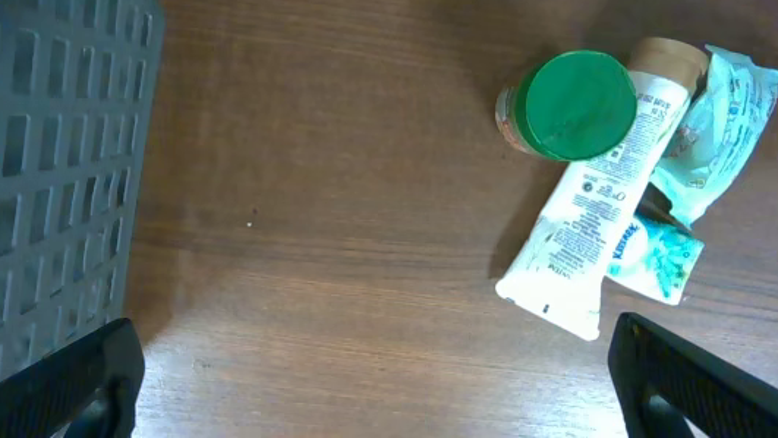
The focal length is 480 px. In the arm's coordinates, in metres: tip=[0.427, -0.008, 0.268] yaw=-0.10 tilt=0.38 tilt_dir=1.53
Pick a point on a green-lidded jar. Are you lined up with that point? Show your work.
Green-lidded jar: pixel (564, 113)
Spot straight below the gripper: (387, 193)
Offset right in the picture ≈ 0.104 m
Offset up in the picture ≈ 0.058 m
Picture right, in the arm's axes = (cos(yaw), sin(yaw)) = (cos(-0.10), sin(-0.10)) = (0.995, -0.100)
Picture up, in the arm's axes = (-sin(yaw), cos(yaw)) = (0.100, 0.995)
Move = offset right · picture right + offset up · picture up = 0.104 · (0.995, -0.100) + 0.058 · (0.100, 0.995) = (0.109, 0.047) m
New position = tip + move = (0.427, -0.008) + (0.109, 0.047) = (0.536, 0.039) m
Length of the move = √(0.109² + 0.047²) = 0.119 m
Lined up (within 0.02 m)? 0.119 ≥ 0.02, so no
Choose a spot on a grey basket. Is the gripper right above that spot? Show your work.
Grey basket: pixel (37, 15)
Spot straight below the gripper: (387, 193)
Offset right in the picture ≈ -0.150 m
Offset up in the picture ≈ 0.092 m
Picture right, in the arm's axes = (cos(yaw), sin(yaw)) = (cos(-0.10), sin(-0.10)) = (0.995, -0.100)
Picture up, in the arm's axes = (-sin(yaw), cos(yaw)) = (0.100, 0.995)
Move = offset right · picture right + offset up · picture up = -0.150 · (0.995, -0.100) + 0.092 · (0.100, 0.995) = (-0.140, 0.107) m
New position = tip + move = (0.427, -0.008) + (-0.140, 0.107) = (0.287, 0.099) m
Length of the move = √((-0.140)² + 0.107²) = 0.176 m
Lined up (within 0.02 m)? 0.176 ≥ 0.02, so no
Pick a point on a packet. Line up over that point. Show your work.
Packet: pixel (721, 128)
Spot straight below the gripper: (387, 193)
Offset right in the picture ≈ 0.221 m
Offset up in the picture ≈ 0.051 m
Picture right, in the arm's axes = (cos(yaw), sin(yaw)) = (cos(-0.10), sin(-0.10)) = (0.995, -0.100)
Picture up, in the arm's axes = (-sin(yaw), cos(yaw)) = (0.100, 0.995)
Move = offset right · picture right + offset up · picture up = 0.221 · (0.995, -0.100) + 0.051 · (0.100, 0.995) = (0.225, 0.029) m
New position = tip + move = (0.427, -0.008) + (0.225, 0.029) = (0.652, 0.021) m
Length of the move = √(0.225² + 0.029²) = 0.227 m
Already lined up (within 0.02 m)? 0.227 ≥ 0.02, so no
